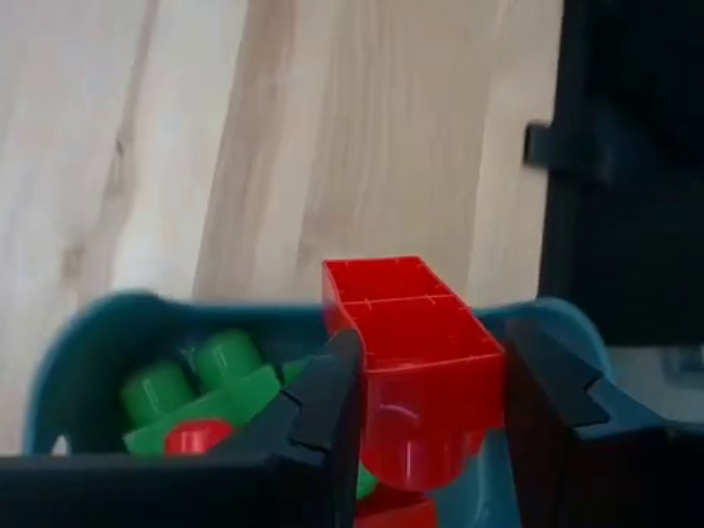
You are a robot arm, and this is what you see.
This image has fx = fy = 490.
Quick one: depth of the red brick @ (416,370)? Give it in mm.
97 mm

I want to know how far the spot at (594,465) is from the camera. Give it in mm.
53 mm

Depth to the spot at (38,70), please. Give it in mm.
227 mm

The spot at (30,429) vs the spot at (77,14), which is nearer the lens?
the spot at (30,429)

What distance is there between the spot at (53,100) and the red brick @ (416,370)? Give it in mm.
223 mm

Can you tell how far the spot at (53,100) is from the camera? Give it in mm.
228 mm

How distant is the spot at (77,14) from the spot at (30,429)? Give it in mm.
194 mm

Tell me the distance from the viewpoint to the spot at (98,29). Give it in mm.
236 mm

